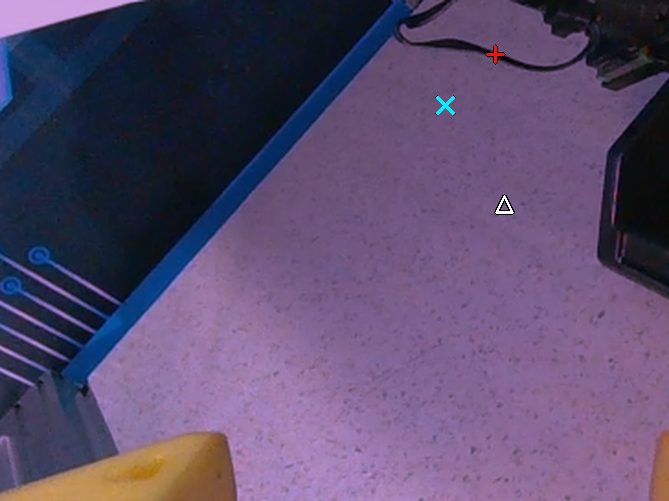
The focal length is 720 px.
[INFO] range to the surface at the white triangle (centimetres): 49
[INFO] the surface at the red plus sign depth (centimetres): 59
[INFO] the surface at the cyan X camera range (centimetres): 60
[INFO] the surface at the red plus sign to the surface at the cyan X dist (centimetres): 6
